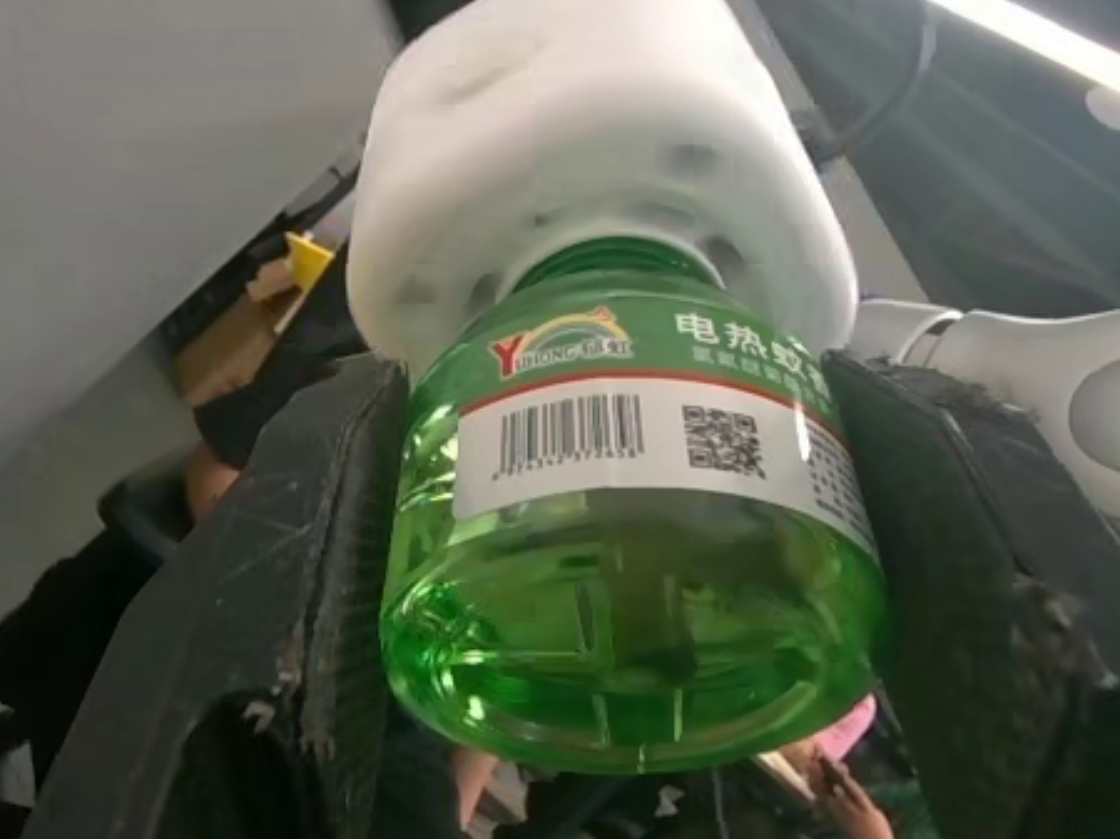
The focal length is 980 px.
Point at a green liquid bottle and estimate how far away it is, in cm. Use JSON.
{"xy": [638, 583], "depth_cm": 7.2}
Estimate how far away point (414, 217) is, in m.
0.109
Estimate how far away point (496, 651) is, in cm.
7.8
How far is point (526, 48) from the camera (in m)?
0.114
